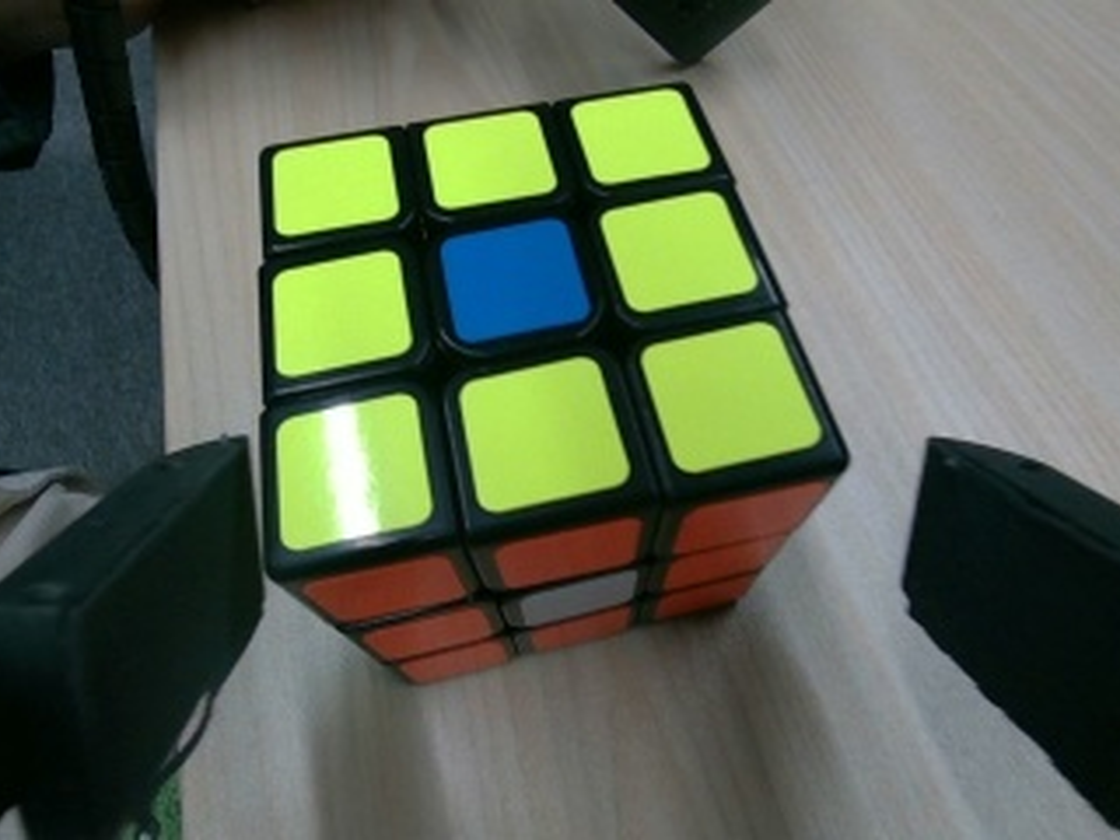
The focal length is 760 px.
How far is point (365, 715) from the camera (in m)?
0.118
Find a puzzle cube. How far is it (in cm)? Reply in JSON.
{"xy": [558, 453], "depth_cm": 7.3}
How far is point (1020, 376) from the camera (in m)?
0.140
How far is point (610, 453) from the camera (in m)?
0.073
